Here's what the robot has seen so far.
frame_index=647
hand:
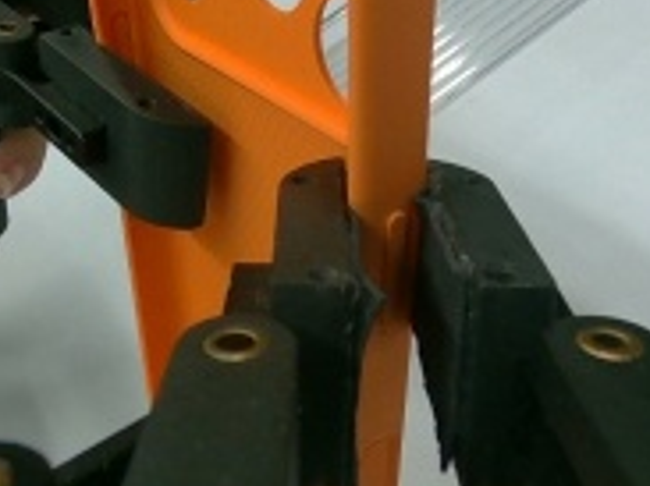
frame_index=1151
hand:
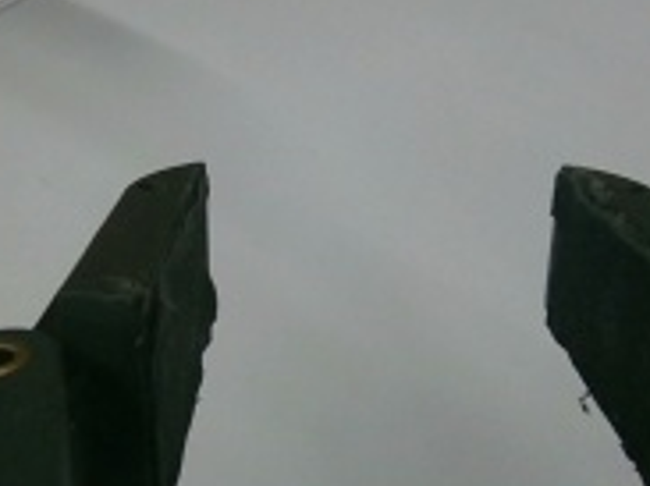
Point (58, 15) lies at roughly 31.4 cm from the camera.
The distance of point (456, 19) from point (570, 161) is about 8.3 cm.
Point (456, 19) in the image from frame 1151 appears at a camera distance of 29.9 cm.
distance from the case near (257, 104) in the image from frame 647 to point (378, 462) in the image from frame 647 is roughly 5.6 cm
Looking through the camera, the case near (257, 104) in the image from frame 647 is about 11.9 cm away.
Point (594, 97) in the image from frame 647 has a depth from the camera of 31.7 cm.
